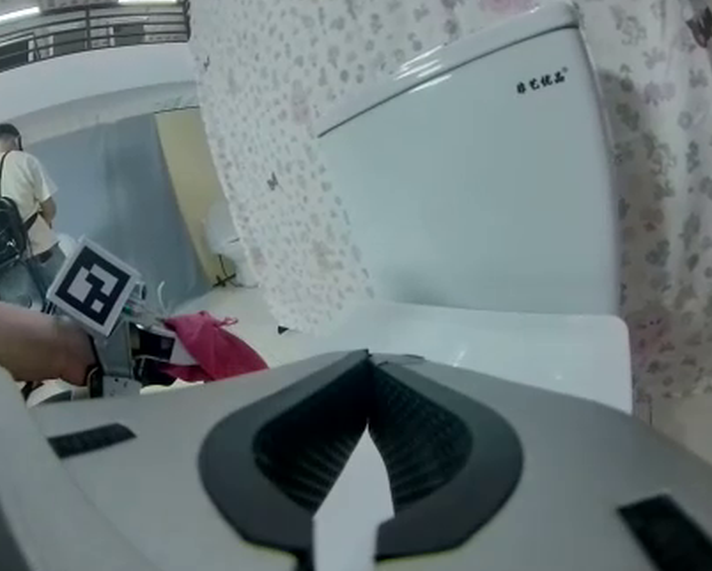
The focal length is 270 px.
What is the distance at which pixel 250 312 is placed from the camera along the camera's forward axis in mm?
1791

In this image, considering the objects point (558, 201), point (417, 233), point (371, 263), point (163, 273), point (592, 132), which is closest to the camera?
point (592, 132)

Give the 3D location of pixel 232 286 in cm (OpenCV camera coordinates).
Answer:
(-113.2, 3.8, 238.6)

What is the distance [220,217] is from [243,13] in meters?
1.760

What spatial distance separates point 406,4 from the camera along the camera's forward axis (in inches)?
12.80

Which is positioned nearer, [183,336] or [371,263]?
[183,336]

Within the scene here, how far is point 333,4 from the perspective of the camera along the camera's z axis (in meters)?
0.400

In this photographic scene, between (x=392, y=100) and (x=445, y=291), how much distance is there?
25.6 cm

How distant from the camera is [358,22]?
39.8cm

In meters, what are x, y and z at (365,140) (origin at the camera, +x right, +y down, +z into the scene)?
(0.012, -0.185, 0.308)

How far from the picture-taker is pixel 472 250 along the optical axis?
299 millimetres

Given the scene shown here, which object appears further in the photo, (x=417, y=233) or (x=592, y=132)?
(x=417, y=233)

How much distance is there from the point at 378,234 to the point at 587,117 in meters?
0.293

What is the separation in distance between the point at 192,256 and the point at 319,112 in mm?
2183

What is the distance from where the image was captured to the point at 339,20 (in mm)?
419

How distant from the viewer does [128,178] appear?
70.34 inches

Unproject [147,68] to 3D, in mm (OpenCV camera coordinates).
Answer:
(-2607, -2420, 2062)

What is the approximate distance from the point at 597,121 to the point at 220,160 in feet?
4.647

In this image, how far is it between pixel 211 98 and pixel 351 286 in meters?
1.089

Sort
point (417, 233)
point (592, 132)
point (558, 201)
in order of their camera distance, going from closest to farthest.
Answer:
point (592, 132)
point (558, 201)
point (417, 233)

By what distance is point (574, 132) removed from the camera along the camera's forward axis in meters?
0.165

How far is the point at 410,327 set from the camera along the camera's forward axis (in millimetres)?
322

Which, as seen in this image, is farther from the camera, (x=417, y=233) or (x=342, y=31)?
(x=342, y=31)
